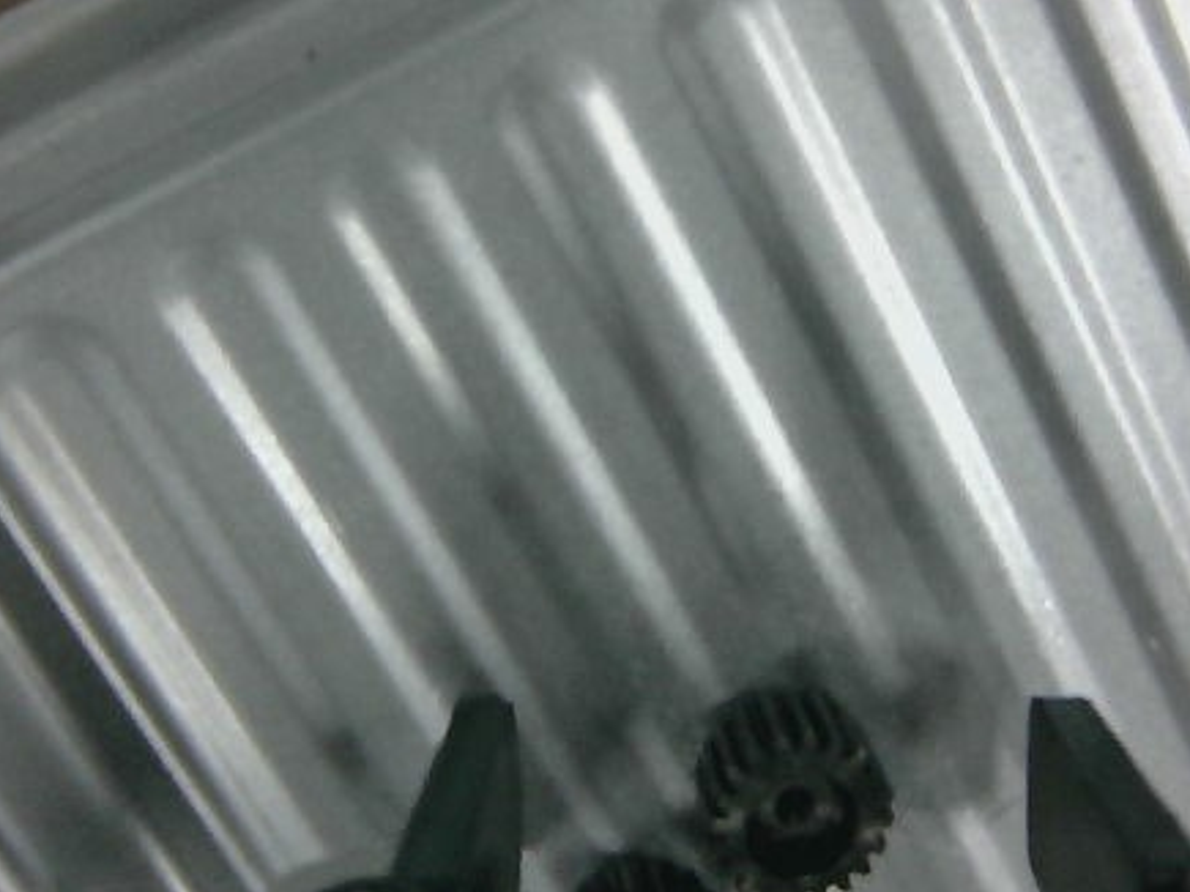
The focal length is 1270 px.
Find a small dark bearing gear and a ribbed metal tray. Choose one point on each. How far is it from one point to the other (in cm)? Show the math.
Small dark bearing gear: pixel (791, 781), depth ≈ 14.9 cm
Ribbed metal tray: pixel (827, 181), depth ≈ 14.5 cm
Difference in the image plane ≈ 7.0 cm
Depth difference = 14.9 - 14.5 = 0.4 cm
Total distance = sqrt(difference in the image plane^2 + depth difference^2) = sqrt(7.0^2 + 0.4^2) = 7.0 cm
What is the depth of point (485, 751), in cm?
14.1
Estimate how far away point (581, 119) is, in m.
0.141
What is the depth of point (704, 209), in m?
0.144
